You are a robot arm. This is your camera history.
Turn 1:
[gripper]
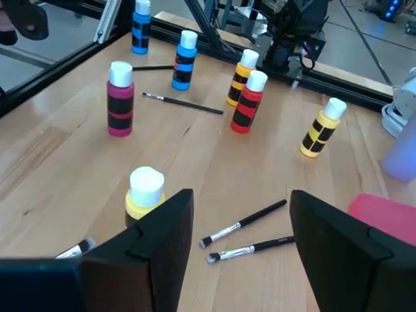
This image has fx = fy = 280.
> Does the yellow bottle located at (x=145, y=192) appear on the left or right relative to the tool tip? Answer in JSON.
{"estimate": "left"}
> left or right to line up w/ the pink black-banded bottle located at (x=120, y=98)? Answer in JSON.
{"estimate": "left"}
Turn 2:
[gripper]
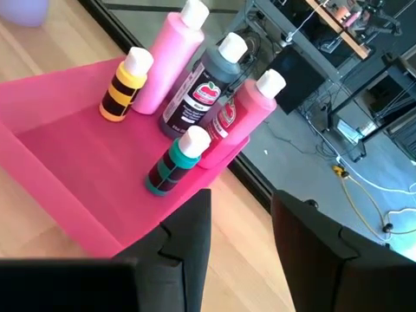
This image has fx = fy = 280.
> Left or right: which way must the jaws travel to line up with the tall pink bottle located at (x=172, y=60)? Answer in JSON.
{"estimate": "left"}
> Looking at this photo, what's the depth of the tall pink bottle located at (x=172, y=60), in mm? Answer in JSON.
{"estimate_mm": 341}
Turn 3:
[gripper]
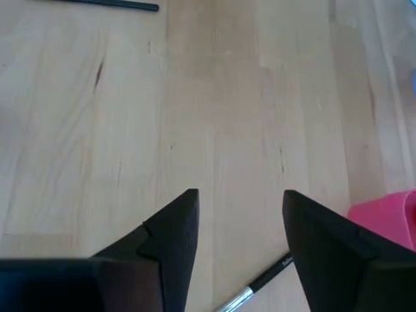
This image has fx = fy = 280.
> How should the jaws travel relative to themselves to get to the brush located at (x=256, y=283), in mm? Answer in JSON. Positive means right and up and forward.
{"right_mm": 19, "up_mm": -116, "forward_mm": 74}
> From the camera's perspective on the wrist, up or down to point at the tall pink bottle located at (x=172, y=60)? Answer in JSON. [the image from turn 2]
{"estimate": "up"}
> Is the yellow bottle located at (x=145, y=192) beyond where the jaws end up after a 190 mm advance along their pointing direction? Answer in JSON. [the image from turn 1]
{"estimate": false}
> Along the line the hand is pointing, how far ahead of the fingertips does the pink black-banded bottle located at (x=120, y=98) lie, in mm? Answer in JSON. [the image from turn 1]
{"estimate_mm": 259}
